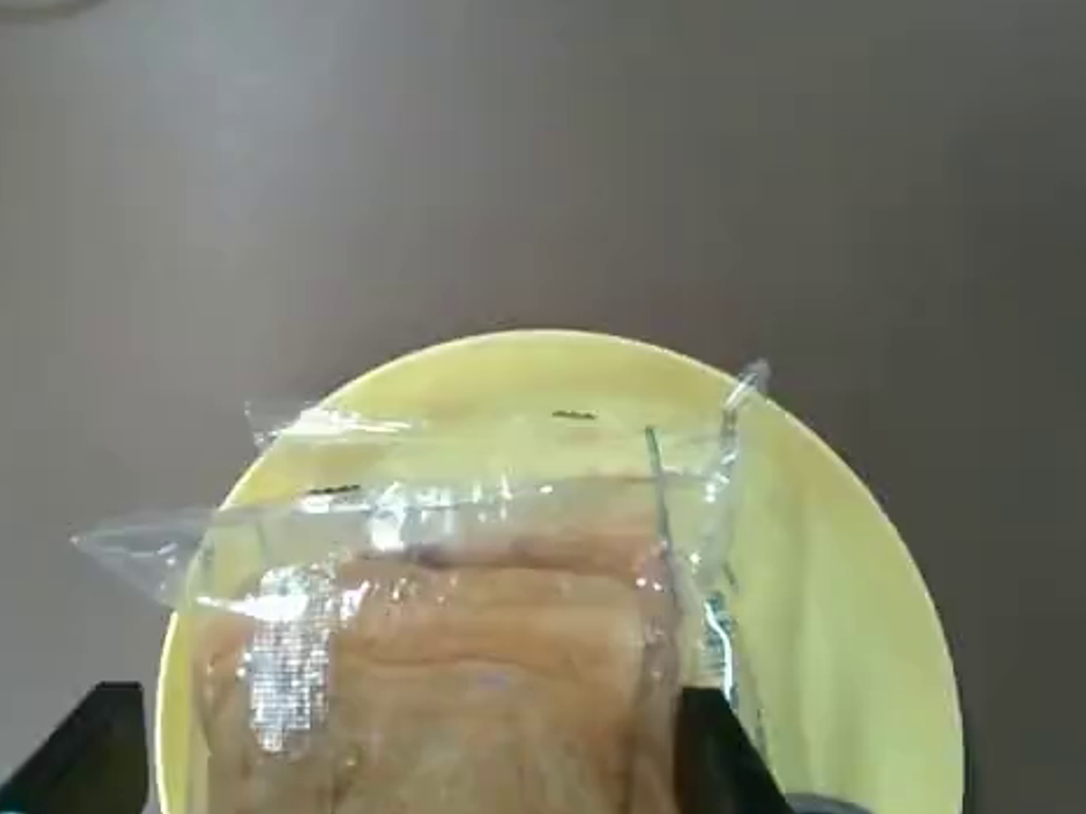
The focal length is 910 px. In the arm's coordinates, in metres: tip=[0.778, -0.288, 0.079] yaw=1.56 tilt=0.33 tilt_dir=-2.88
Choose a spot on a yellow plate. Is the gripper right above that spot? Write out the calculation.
Yellow plate: at (840, 630)
Spot straight below the gripper: (415, 698)
Offset right in the image: about 0.091 m
Offset up in the image: about 0.008 m
Image right, in the arm's axes = (cos(yaw), sin(yaw)) = (cos(1.56), sin(1.56)) = (0.011, 1.000)
Image up, in the arm's axes = (-sin(yaw), cos(yaw)) = (-1.000, 0.011)
Move = offset right * image right + offset up * image up = 0.091 * (0.011, 1.000) + 0.008 * (-1.000, 0.011) = (-0.007, 0.091) m
Target = tip + move = (0.778, -0.288) + (-0.007, 0.091) = (0.771, -0.197) m
Distance to move = sqrt((-0.007)^2 + 0.091^2) = 0.091 m
Lined up (within 0.02 m)? 0.091 >= 0.02, so no
